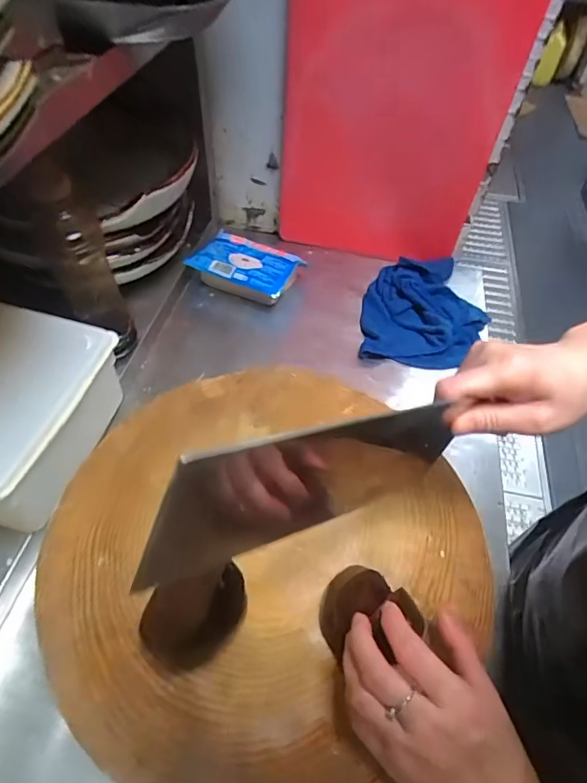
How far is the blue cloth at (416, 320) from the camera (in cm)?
71.8
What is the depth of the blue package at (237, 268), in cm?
72.9
